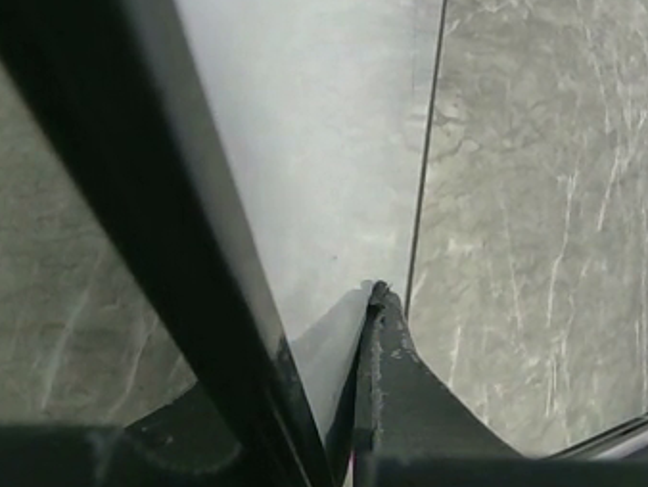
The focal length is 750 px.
> How far is it from the point at (x=20, y=278) over to the point at (x=487, y=232), in mm? Use a full sentence.
The segment joining the point at (x=20, y=278) and the point at (x=487, y=232) has a length of 271 millimeters.
> What is the depth value of the point at (x=79, y=334), in mm? Use a full sentence.
The image puts the point at (x=79, y=334) at a depth of 264 millimeters.
> If I drew a straight line from the point at (x=447, y=169) to the point at (x=96, y=311), how long would it be, in mm? Use a full sentence.
The segment joining the point at (x=447, y=169) and the point at (x=96, y=311) has a length of 219 millimeters.
> Tell which is farther away: the point at (x=447, y=169) or the point at (x=96, y=311). Use a full sentence.
Of the point at (x=447, y=169) and the point at (x=96, y=311), the more remote from the camera is the point at (x=447, y=169).
